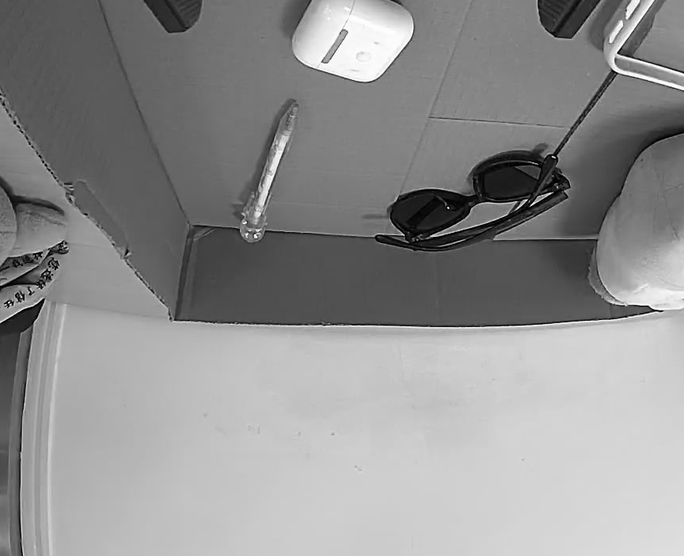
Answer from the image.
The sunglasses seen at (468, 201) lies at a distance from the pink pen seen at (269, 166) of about 15 centimeters.
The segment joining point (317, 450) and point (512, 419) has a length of 37 centimeters.
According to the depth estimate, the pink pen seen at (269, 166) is 30 centimeters from the camera.
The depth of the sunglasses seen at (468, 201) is 35 centimeters.
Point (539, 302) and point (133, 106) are 35 centimeters apart.
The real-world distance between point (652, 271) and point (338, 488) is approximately 73 centimeters.
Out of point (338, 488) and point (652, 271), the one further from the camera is point (338, 488).
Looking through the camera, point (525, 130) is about 27 centimeters away.
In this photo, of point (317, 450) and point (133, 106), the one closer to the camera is point (133, 106).
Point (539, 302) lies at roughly 41 centimeters from the camera.
